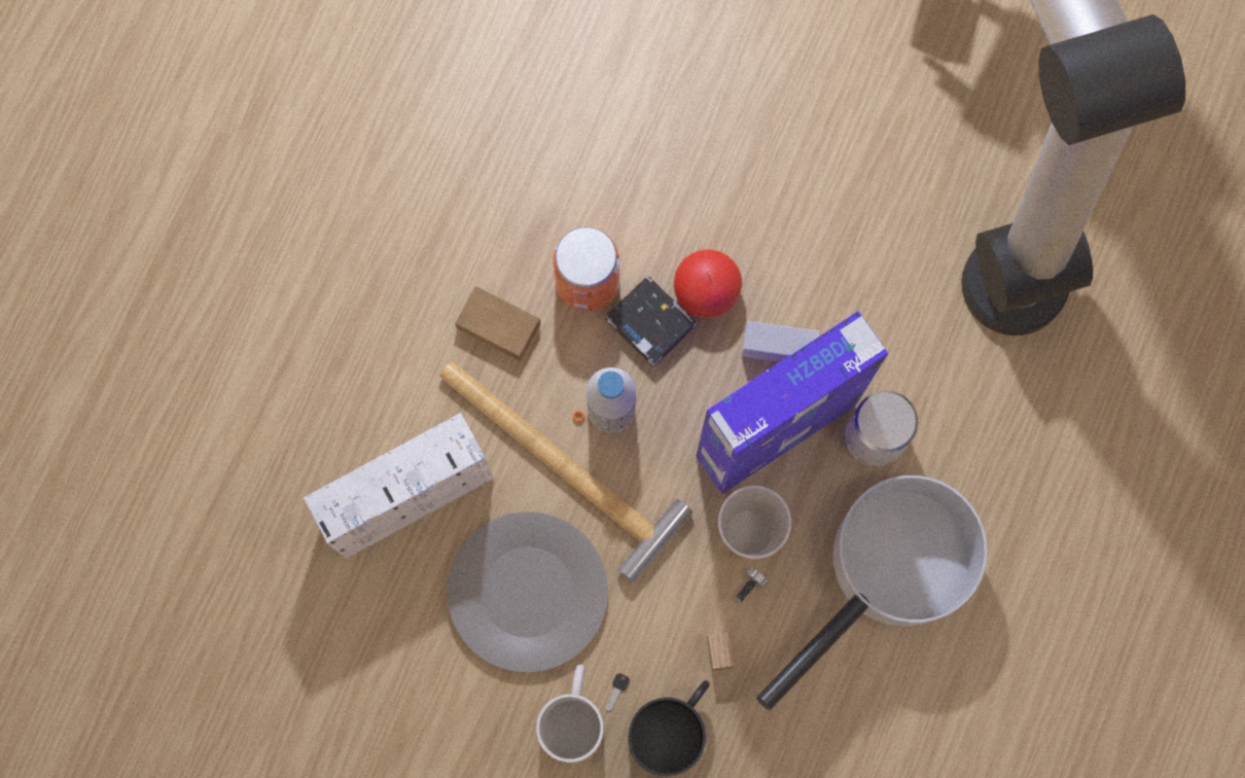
Operator: Checking: how far is the hammer at 577,476 from the block at 774,340? (in m)
Robot: 0.29 metres.
Operator: How far back from the lens is the hammer at 577,476? (in m)
Robot: 2.40 metres.
Operator: distance camera the cup at 754,521
(in m)
Robot: 2.41 metres.
Operator: Depth reading at the surface at 937,517? (in m)
Robot: 2.41 metres.
Operator: The surface at 497,661 is how far from the camera? (in m)
Robot: 2.37 metres.
Operator: Give me the direct distance from the bolt at 751,583 to the cup at 754,521. (in m)
Robot: 0.08 metres.
Operator: Estimate the camera's range to the block at 774,340. (in m)
Robot: 2.41 metres.
Operator: Give the depth of the surface at 1114,84 relative to the camera. (in m)
Robot: 1.86 metres.
